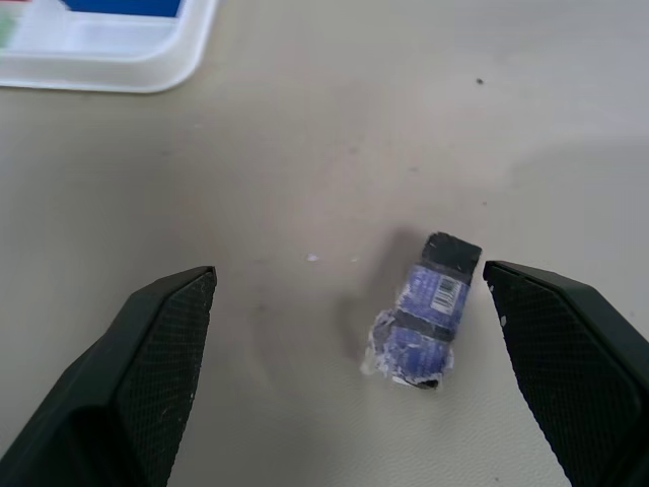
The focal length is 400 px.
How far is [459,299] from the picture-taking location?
0.103 metres

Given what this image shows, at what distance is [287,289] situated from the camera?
0.117m

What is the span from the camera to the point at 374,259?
12.1 cm

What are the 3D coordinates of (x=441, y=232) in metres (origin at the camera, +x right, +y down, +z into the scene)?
(0.034, -0.003, 0.112)

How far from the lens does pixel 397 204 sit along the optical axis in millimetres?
127

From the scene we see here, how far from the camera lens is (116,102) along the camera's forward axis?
0.144m

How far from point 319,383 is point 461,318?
0.043 meters

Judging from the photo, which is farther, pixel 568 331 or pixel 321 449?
pixel 321 449

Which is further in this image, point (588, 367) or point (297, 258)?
point (297, 258)

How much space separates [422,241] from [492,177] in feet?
0.110

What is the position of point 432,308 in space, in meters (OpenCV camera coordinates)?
(0.028, 0.017, 0.101)

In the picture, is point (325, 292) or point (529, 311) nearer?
point (529, 311)

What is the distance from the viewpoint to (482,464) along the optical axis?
3.79 inches

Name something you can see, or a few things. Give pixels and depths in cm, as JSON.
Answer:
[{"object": "small grey-purple stub", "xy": [425, 322], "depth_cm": 10.0}]

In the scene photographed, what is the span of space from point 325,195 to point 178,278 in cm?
5.9

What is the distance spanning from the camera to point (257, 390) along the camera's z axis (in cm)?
10.4

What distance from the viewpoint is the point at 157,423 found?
0.066 m
